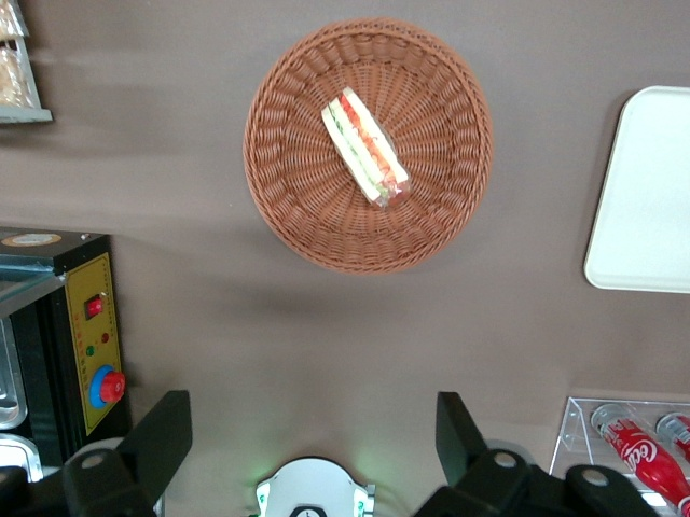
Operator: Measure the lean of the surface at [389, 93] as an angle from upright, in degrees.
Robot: 88 degrees
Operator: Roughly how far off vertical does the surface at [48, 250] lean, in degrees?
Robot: 1 degree
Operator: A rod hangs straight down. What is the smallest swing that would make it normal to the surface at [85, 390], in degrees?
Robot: 89 degrees
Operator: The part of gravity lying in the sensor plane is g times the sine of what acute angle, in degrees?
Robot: 17 degrees
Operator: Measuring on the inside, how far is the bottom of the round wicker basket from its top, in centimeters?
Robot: 5 centimetres
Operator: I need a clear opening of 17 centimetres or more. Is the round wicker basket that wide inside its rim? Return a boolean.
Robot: true
